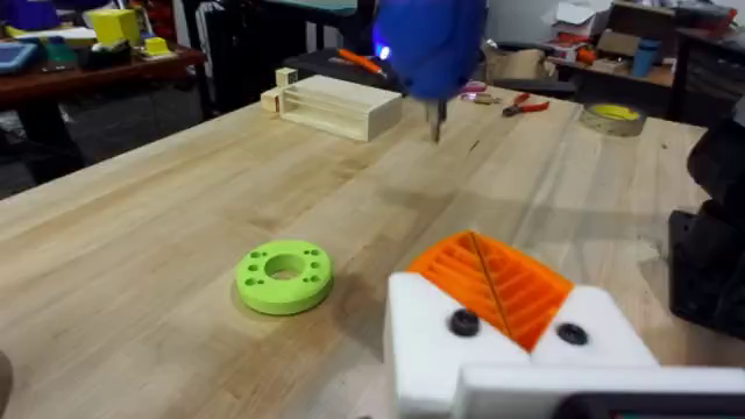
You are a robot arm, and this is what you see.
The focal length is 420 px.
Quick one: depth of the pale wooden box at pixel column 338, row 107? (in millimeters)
Approx. 697 millimeters.
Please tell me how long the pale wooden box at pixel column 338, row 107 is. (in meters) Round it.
Approx. 0.21 meters.
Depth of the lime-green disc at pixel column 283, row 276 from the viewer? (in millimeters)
Approx. 407 millimeters.
